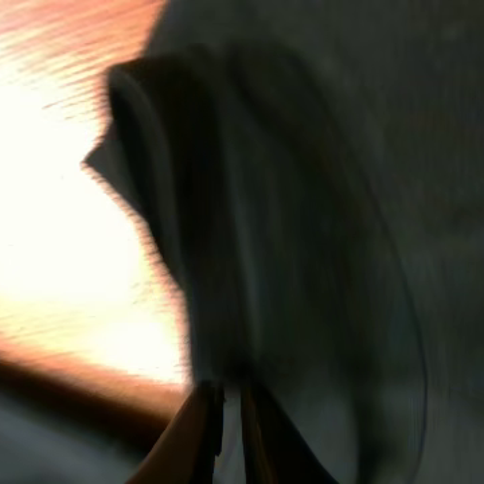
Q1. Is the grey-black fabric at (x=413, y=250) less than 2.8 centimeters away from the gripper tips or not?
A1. Nope.

